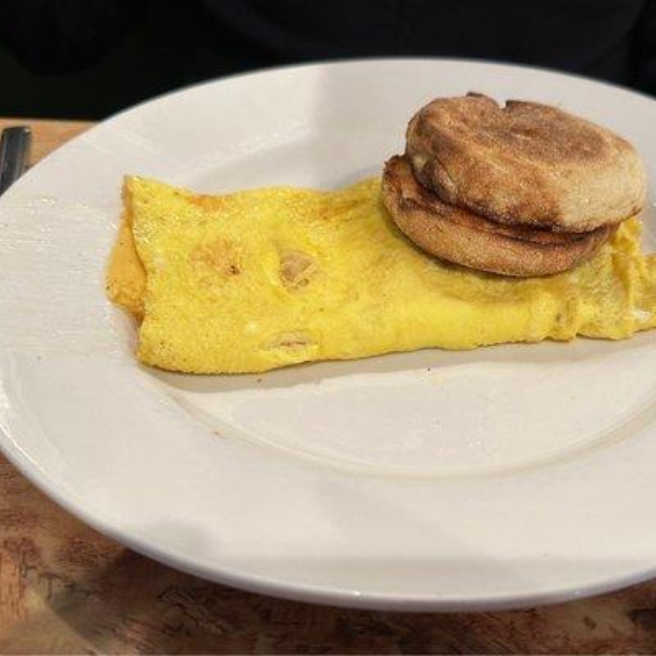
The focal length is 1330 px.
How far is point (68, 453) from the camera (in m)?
0.400
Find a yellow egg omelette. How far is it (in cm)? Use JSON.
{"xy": [353, 281], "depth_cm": 48.6}
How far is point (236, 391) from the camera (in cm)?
45.5
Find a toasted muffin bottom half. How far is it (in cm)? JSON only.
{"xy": [479, 232], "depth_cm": 46.9}
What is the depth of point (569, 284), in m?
0.492
